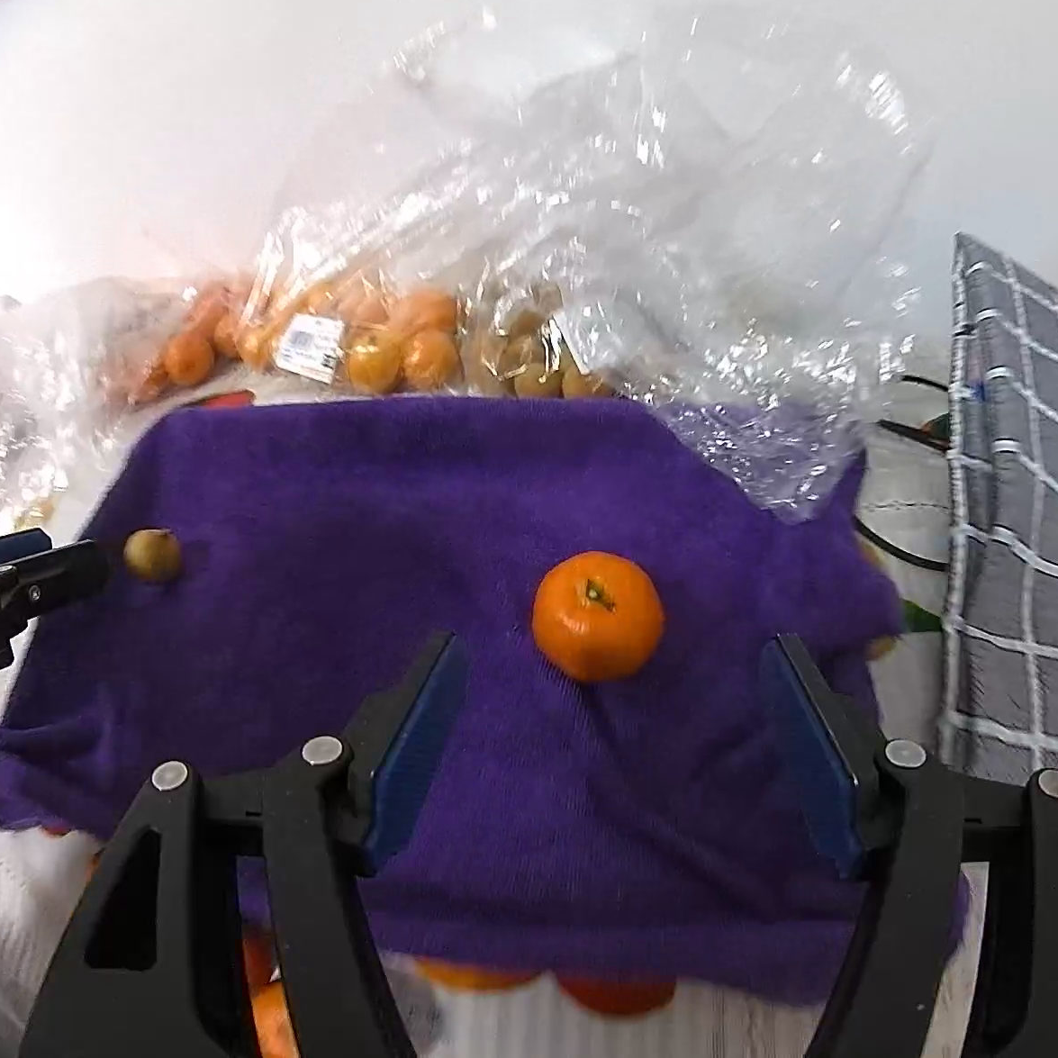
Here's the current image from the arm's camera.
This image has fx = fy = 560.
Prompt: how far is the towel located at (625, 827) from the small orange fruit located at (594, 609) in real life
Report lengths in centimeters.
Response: The distance is about 6.9cm.

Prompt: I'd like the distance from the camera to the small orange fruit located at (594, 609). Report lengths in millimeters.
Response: Its depth is about 166mm.

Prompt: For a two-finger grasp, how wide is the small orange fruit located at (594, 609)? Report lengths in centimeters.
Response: About 4.1cm, judging by the image.

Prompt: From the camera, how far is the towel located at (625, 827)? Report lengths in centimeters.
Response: It's roughly 14.7cm from the lens.

